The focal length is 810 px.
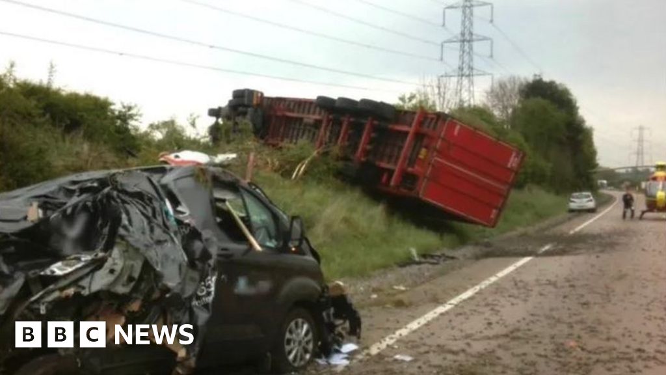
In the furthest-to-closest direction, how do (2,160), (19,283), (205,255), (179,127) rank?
(179,127)
(2,160)
(205,255)
(19,283)

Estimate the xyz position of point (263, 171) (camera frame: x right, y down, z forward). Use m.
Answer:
(-1.73, -0.40, 20.19)

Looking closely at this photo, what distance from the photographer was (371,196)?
2255 cm

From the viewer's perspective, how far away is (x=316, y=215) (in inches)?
720

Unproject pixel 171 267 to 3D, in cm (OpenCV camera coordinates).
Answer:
(-106, 53, 534)

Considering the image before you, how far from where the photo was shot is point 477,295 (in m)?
13.1

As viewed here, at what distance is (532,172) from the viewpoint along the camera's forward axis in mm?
61375

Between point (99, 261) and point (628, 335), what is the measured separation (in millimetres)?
6683

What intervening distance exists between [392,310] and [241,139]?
11278 millimetres

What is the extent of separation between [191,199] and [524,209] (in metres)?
35.5

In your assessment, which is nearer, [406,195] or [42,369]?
[42,369]

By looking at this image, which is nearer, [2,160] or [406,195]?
[2,160]

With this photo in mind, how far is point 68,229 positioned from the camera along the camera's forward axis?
530 cm

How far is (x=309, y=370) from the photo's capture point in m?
7.39

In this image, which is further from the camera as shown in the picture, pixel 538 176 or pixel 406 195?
pixel 538 176

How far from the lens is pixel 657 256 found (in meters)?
19.4

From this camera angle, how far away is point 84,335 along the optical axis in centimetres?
494

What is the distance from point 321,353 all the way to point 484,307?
4.53m

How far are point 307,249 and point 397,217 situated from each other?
15023mm

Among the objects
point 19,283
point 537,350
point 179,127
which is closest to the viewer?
point 19,283

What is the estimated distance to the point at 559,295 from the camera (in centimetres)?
1294

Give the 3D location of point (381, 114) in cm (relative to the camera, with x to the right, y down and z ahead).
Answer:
(124, -186, 2073)

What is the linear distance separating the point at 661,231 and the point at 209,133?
17178mm
